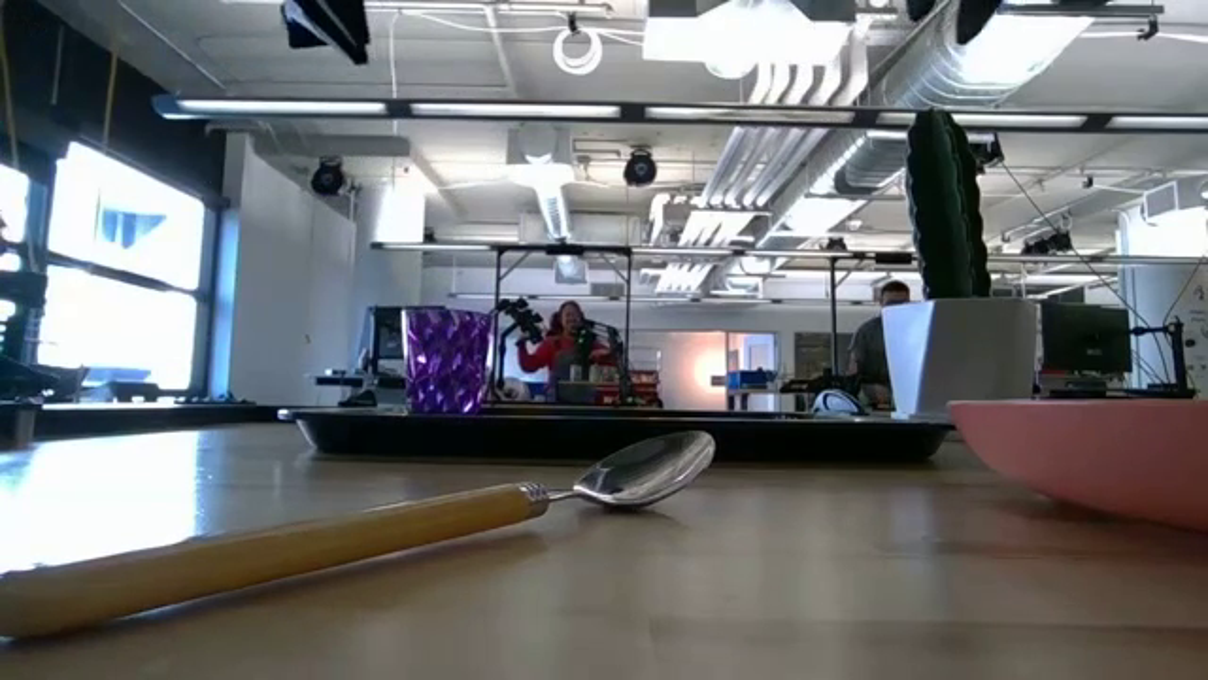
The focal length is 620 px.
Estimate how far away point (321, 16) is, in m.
0.455
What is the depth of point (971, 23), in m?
0.271
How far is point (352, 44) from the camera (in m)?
0.455
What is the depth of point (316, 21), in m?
0.454
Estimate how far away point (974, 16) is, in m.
0.270
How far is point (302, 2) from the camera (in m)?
0.454
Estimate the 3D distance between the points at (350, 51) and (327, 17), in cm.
3.3
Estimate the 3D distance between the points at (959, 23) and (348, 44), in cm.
39.8
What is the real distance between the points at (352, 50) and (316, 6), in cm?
4.4
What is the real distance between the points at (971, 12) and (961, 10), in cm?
1.0
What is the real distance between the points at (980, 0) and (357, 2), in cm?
38.6
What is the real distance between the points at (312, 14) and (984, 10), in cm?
43.4
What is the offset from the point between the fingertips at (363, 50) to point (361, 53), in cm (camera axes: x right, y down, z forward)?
-0.5, -0.1, 0.8
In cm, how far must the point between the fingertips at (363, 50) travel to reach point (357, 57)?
1.0
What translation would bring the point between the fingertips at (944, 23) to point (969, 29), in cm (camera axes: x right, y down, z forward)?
1.1, 0.3, 0.0
